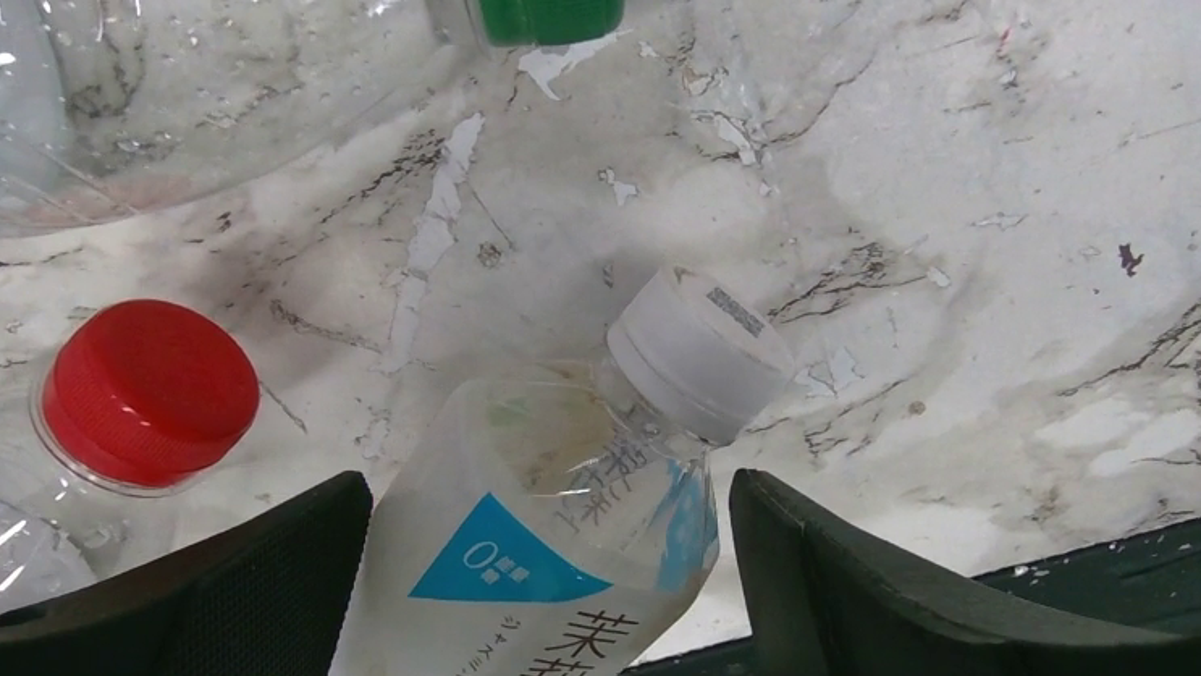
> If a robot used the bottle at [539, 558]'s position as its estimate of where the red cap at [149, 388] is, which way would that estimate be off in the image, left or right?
right
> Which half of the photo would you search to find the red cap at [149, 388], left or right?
left
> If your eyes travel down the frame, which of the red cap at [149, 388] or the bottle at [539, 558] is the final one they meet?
the bottle
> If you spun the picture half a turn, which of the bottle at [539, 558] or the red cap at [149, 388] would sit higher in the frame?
the bottle
